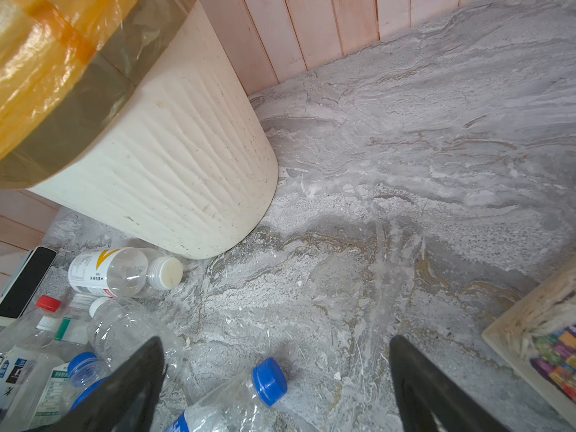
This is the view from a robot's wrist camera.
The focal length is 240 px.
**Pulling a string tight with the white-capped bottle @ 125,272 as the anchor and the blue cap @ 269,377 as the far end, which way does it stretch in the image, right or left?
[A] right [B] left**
A

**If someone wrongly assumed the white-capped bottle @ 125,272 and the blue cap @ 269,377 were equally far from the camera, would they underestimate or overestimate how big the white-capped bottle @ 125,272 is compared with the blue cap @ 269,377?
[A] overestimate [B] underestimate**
B

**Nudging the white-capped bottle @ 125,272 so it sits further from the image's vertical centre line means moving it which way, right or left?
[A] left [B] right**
A

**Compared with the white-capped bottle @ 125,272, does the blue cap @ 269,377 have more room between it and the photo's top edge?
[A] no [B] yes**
B

